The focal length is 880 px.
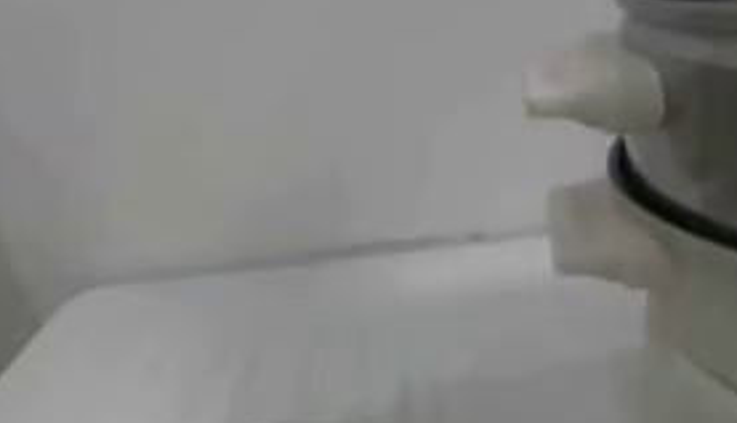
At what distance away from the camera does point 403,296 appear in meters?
0.618

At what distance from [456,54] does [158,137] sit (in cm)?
23.9

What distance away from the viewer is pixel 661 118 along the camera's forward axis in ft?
0.955

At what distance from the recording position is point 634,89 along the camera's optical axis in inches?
11.42

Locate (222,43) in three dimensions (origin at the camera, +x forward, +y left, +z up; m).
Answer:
(0.663, 0.109, 0.124)

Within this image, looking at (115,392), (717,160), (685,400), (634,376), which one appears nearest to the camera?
(717,160)

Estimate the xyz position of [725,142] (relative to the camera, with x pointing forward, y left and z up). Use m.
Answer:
(0.262, -0.108, 0.021)

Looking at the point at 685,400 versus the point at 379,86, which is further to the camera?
the point at 379,86

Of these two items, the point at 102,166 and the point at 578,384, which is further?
the point at 102,166

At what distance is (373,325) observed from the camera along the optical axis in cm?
57.9

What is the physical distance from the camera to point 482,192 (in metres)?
0.684

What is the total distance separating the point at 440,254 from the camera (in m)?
0.676

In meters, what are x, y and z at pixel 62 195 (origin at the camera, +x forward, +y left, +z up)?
(0.714, 0.246, 0.012)

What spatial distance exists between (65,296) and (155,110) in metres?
0.186

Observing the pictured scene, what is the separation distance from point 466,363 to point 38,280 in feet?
1.327

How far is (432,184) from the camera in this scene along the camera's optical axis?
68.5 centimetres

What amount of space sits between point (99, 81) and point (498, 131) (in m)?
0.307

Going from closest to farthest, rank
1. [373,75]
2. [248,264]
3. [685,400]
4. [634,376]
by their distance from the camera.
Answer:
[685,400], [634,376], [373,75], [248,264]

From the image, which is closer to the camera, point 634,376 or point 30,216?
point 634,376

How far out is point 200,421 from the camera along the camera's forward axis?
0.499 meters

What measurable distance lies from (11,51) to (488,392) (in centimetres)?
44.9

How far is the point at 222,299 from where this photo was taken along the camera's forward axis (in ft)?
2.167

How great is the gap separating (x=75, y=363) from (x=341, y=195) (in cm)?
23.4
